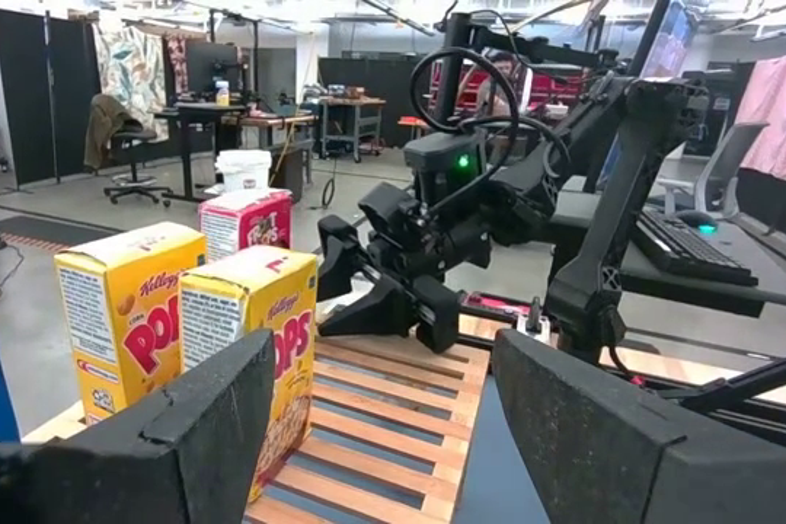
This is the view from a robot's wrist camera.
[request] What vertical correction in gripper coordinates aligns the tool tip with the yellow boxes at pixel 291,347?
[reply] Down by 0.073 m.
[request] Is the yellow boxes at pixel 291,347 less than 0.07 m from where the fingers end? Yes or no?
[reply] No.
